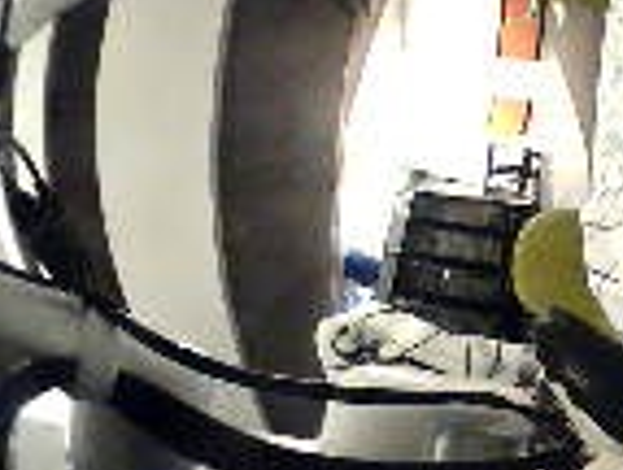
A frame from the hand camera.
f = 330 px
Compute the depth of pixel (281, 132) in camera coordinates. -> 2.28m.
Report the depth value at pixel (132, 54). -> 1.90m.
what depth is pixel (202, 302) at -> 2.24m.
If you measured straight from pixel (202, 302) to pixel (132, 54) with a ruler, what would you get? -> 1.65m.
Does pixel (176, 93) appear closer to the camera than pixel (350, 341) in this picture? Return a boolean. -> False
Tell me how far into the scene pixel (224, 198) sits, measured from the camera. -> 1.98m.
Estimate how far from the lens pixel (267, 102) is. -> 2.09m.
